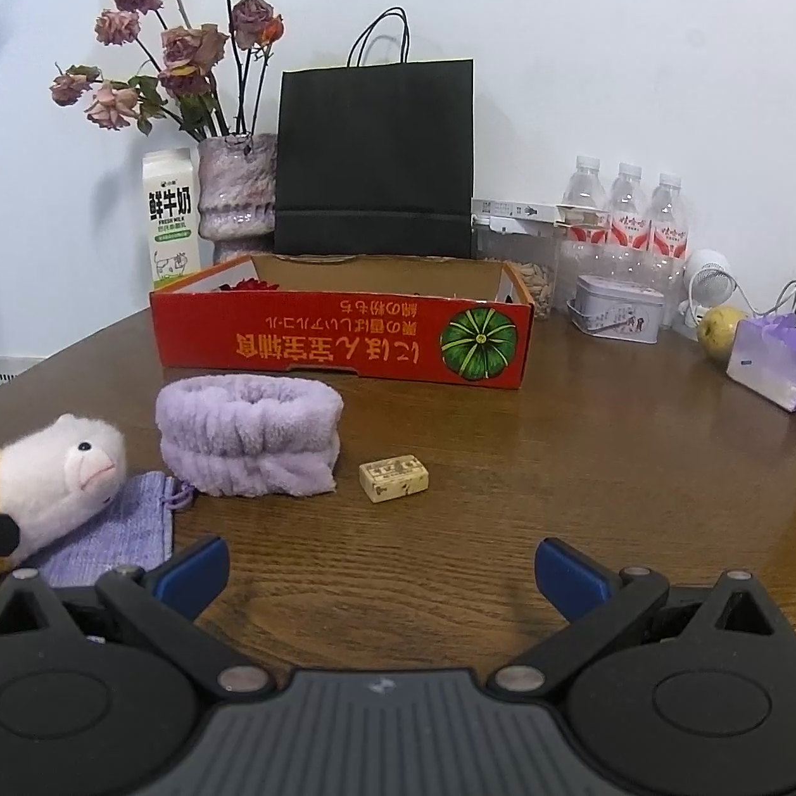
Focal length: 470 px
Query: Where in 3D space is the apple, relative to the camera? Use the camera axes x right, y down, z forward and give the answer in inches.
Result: (15.2, -4.5, 17.4)
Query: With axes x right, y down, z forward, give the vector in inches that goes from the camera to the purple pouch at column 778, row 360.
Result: (15.9, -2.8, 13.9)
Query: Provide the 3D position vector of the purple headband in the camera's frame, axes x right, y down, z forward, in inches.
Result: (-2.6, 0.1, 8.3)
